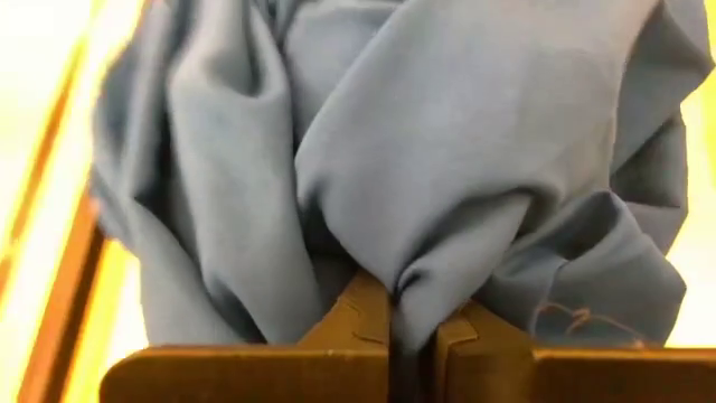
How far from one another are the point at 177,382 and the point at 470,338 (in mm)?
44

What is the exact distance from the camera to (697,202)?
0.213 meters

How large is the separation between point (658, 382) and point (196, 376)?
0.148ft

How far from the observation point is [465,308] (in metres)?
0.071

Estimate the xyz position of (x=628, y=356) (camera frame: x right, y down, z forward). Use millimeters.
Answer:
(26, 14, 34)

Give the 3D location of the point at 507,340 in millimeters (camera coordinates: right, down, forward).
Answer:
(24, 22, 59)

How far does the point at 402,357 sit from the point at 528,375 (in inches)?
1.62

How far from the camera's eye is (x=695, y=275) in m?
0.201

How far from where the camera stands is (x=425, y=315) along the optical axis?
7.0 cm

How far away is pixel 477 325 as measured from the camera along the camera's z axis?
6.4 cm

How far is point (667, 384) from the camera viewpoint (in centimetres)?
3.5

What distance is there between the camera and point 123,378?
36 millimetres

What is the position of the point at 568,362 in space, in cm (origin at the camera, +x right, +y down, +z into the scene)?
(2.0, 1.5, 3.4)

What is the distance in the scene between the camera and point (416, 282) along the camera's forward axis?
0.077 m

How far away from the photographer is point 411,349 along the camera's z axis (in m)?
0.072
